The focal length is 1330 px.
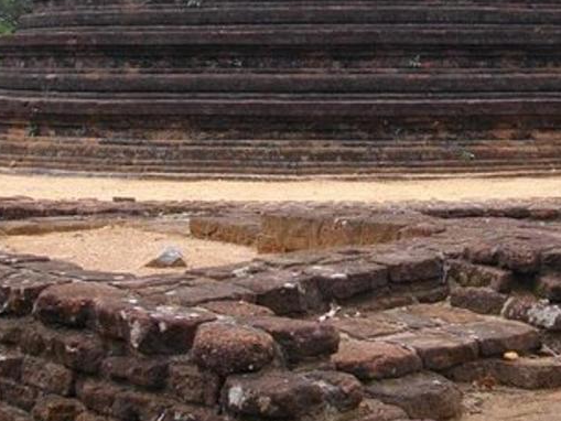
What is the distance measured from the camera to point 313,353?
3.63 meters

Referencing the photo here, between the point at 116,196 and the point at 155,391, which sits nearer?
the point at 155,391

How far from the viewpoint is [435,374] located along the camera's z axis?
12.8 ft

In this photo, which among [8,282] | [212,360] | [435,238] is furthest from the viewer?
[435,238]

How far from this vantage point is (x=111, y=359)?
3.85 meters

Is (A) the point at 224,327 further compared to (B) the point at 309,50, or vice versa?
(B) the point at 309,50

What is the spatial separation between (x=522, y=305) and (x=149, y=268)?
94.9 inches

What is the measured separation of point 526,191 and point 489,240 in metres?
6.59

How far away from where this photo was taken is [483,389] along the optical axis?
3983mm

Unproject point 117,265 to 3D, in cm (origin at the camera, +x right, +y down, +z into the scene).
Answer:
(-81, 27, 680)

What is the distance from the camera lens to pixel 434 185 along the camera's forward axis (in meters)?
11.9

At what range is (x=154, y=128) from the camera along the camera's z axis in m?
13.2

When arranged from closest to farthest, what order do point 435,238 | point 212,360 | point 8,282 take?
point 212,360
point 8,282
point 435,238

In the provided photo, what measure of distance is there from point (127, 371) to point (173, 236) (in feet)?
13.3

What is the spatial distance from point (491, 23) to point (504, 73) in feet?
1.82

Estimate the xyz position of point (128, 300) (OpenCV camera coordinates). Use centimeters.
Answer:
(-45, 26, 400)

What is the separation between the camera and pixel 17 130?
554 inches

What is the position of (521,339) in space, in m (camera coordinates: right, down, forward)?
(0.77, 0.41, 4.21)

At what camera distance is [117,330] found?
386cm

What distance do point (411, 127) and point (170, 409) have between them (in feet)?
30.7

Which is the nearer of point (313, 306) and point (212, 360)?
point (212, 360)

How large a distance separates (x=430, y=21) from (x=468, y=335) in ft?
30.5

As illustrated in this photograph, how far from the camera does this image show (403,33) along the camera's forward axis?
42.4 feet
